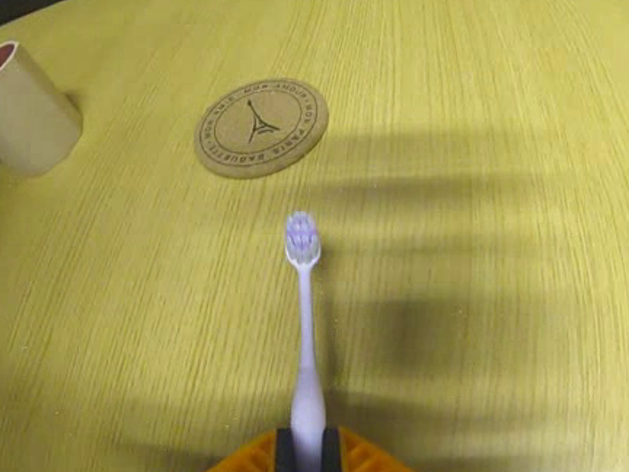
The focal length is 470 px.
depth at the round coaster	30 cm
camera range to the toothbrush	20 cm
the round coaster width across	9 cm
